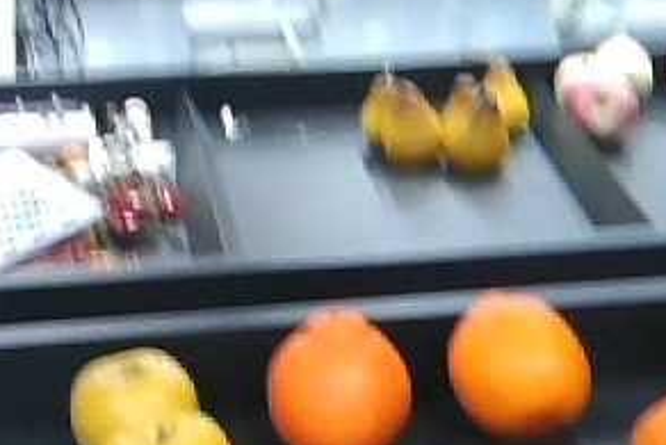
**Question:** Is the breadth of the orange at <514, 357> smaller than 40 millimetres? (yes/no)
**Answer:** No.

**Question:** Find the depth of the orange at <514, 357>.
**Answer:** From where the picture was taken, the orange at <514, 357> is about 724 millimetres away.

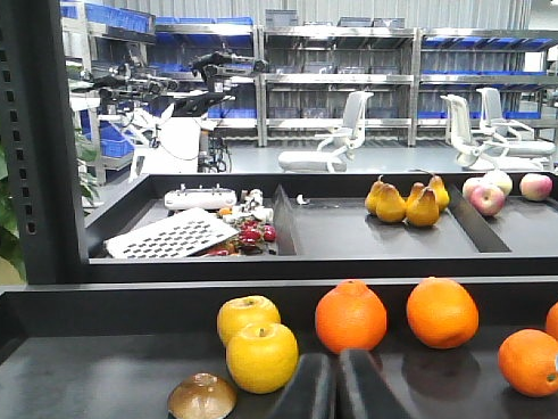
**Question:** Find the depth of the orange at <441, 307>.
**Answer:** From where the picture was taken, the orange at <441, 307> is about 715 millimetres away.

